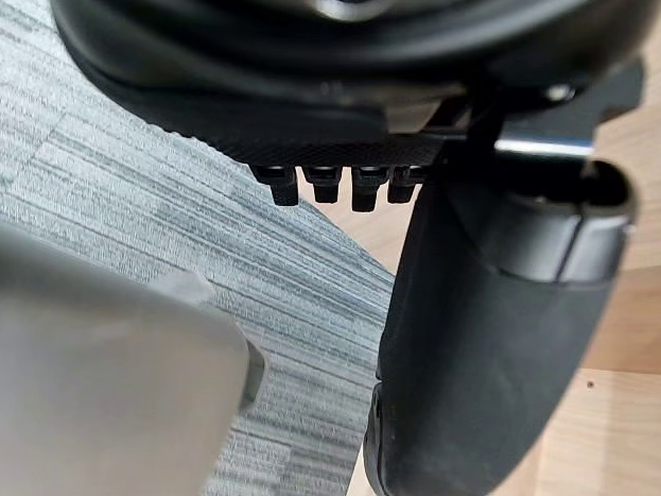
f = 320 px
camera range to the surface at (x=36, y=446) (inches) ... 4.3
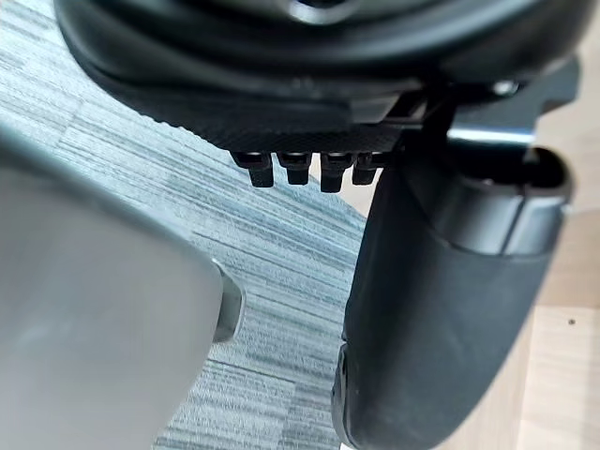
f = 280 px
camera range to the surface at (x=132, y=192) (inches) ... 17.2
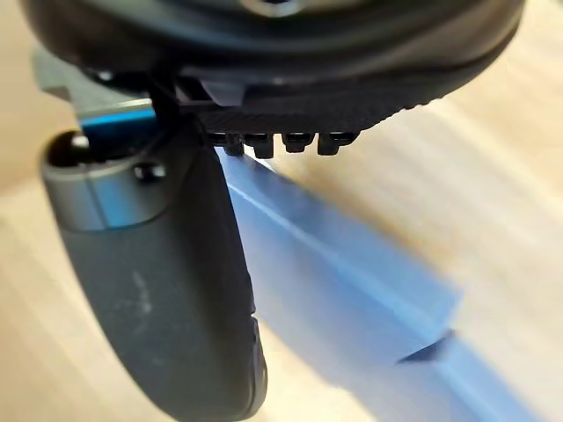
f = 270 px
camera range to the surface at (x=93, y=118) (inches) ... 2.0
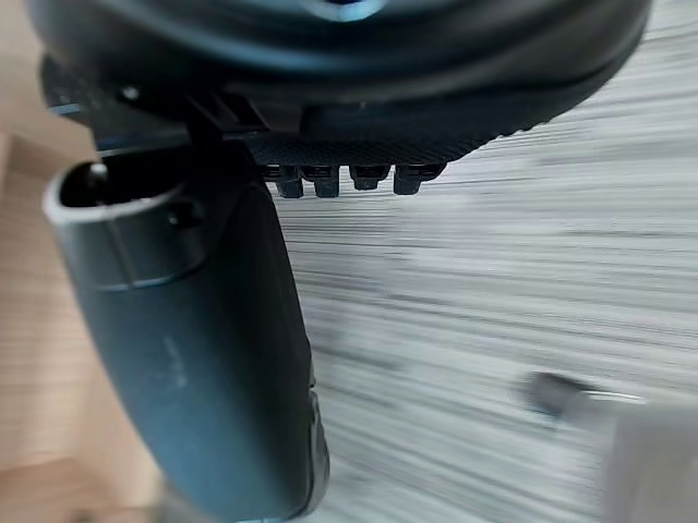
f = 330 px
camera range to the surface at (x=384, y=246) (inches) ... 26.5
